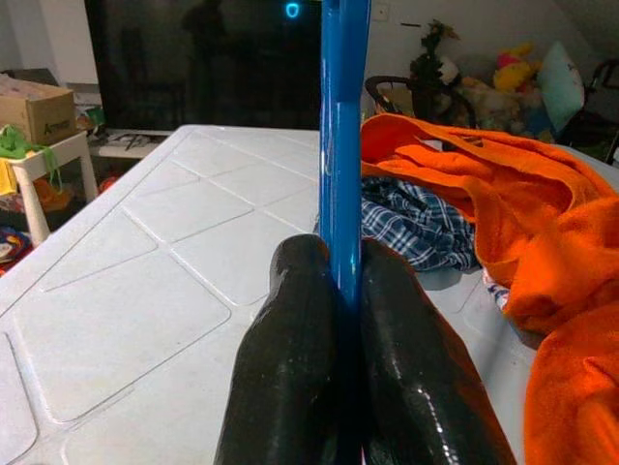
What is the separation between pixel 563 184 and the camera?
27.8 centimetres

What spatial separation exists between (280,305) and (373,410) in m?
0.022

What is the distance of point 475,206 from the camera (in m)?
0.288

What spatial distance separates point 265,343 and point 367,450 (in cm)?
2.7

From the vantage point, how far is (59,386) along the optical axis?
0.653 feet

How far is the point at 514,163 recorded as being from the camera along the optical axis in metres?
0.309

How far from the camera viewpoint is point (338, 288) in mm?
78

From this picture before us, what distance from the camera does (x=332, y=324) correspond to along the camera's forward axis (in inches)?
2.59

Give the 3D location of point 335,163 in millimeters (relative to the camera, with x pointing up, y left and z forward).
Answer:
(15, -5, 86)

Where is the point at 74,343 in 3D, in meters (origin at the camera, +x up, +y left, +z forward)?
(-0.065, 0.137, 0.225)

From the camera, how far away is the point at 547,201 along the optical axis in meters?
0.290

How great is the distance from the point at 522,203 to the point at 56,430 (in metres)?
0.322

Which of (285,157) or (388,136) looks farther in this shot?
(285,157)

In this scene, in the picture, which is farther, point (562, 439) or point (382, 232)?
point (382, 232)

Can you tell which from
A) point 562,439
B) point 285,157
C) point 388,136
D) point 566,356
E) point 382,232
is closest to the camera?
point 562,439

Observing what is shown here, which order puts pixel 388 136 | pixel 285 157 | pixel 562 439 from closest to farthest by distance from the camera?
pixel 562 439 < pixel 388 136 < pixel 285 157

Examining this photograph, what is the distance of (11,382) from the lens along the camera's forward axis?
0.199m

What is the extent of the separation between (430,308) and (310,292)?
0.021 m

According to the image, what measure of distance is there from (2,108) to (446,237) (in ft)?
5.722

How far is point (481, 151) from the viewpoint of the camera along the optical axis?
1.090ft

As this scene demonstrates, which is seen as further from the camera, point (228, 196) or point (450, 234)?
point (228, 196)

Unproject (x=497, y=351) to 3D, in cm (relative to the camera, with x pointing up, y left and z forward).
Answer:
(-7.6, -11.7, 24.6)

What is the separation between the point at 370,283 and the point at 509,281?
0.227m
